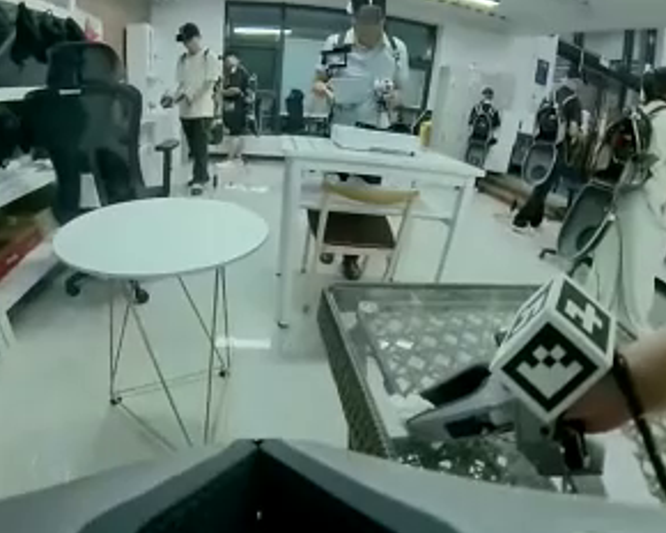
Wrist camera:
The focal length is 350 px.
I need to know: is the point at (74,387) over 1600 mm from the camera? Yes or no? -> no
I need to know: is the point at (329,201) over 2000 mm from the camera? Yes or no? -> no
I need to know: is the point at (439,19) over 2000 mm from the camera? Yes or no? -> yes
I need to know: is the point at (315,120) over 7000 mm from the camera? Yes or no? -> no
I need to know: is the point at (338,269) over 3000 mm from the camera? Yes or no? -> no
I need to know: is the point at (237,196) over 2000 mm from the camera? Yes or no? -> yes
